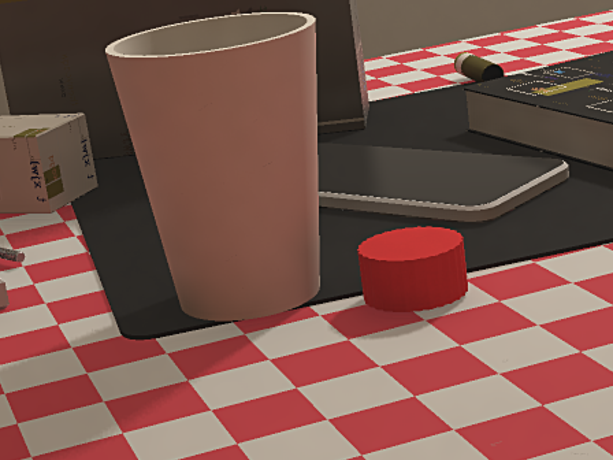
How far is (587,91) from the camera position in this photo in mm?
746

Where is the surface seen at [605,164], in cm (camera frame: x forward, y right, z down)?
(69.6, 13.9, -3.0)

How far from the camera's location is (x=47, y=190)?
74.7 cm

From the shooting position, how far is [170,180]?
1.799ft

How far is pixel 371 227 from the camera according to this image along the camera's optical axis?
0.655 metres

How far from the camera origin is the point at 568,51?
3.198ft

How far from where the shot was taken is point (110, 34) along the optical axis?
0.829 m

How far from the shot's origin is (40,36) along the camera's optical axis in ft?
2.730

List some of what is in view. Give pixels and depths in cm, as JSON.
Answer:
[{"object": "cap", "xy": [413, 269], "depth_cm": 54.4}, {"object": "cup", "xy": [229, 156], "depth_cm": 53.8}, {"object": "battery", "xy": [476, 67], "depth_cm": 89.9}]

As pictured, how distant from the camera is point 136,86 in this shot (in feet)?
1.768

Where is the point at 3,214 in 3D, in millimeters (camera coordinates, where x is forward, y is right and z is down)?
(770, -158, -8)
